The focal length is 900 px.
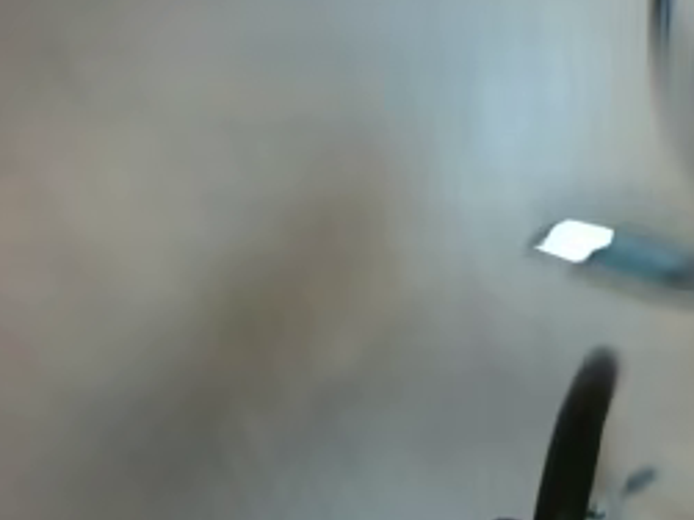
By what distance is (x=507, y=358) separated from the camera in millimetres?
243

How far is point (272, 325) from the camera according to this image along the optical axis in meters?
0.245

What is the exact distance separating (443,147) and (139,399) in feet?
0.331

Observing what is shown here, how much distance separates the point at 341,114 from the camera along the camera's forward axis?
9.52 inches

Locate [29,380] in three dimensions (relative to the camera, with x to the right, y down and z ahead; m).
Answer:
(-0.076, 0.030, 0.248)

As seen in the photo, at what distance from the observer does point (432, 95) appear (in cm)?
24.1

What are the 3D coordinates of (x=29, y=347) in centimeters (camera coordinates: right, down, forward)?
(-7.6, 2.2, 24.7)

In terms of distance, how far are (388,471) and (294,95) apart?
0.102 meters

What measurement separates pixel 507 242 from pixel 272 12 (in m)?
0.085

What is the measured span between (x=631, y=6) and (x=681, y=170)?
4.7cm

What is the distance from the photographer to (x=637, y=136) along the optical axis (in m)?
0.239

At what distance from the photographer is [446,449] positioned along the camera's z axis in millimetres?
245

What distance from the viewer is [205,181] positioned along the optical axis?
0.244 meters

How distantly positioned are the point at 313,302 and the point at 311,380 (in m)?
0.020

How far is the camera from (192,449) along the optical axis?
24.7cm

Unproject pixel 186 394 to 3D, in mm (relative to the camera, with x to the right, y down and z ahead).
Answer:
(-39, 34, 247)

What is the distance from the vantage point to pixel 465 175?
24.1 centimetres

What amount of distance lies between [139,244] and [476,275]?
0.282 ft
